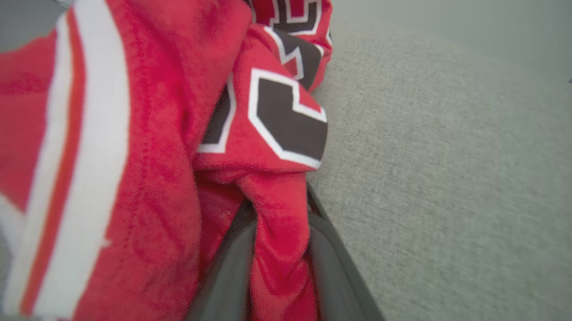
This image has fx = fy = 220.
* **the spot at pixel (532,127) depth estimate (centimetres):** 12.5
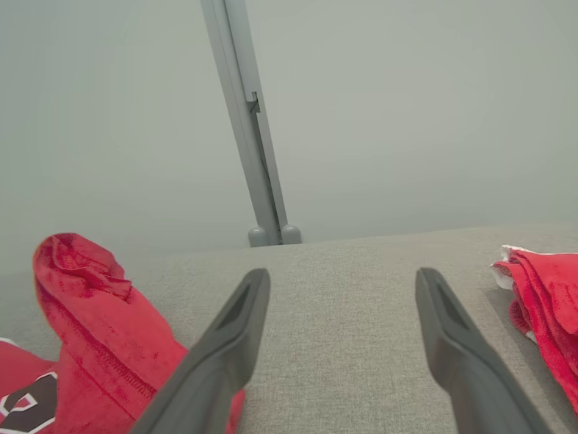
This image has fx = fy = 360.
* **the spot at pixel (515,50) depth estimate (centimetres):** 56.6
